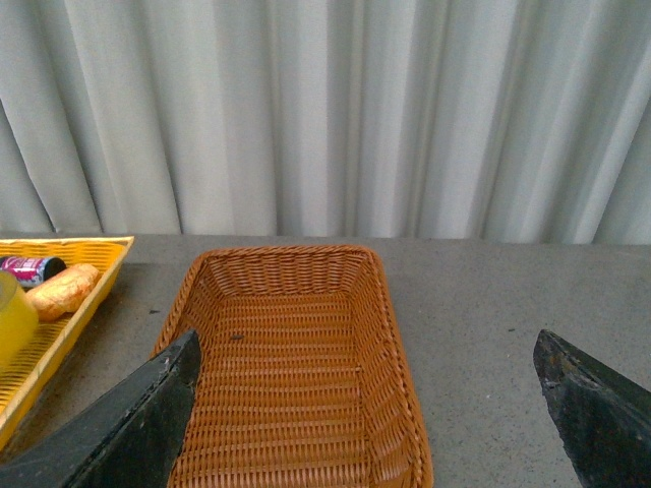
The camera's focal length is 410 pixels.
Query: In the tool frame, what's the up-or-down component of the offset to the basket located at x=306, y=402 from the tool axis? Roughly is fine.
Result: 26 cm down.
Query: In the approach direction, what's the distance between the fingertips and the basket located at x=306, y=402? Roughly is fine.
Result: Around 19 cm.
Query: Sideways, where's the basket located at x=306, y=402 compared to the fingertips? Roughly is fine.
Result: 3 cm to the left.
